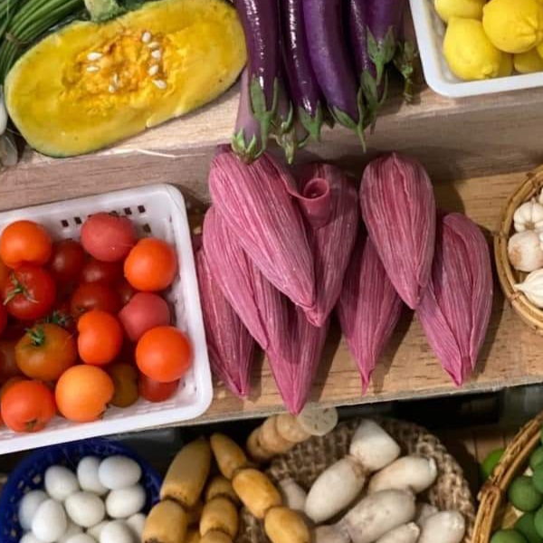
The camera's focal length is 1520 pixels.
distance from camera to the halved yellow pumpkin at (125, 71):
1.47 metres
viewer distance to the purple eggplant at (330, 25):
1.44 metres
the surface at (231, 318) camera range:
1.59 metres
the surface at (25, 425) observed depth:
1.54 metres
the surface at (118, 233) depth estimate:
1.59 metres
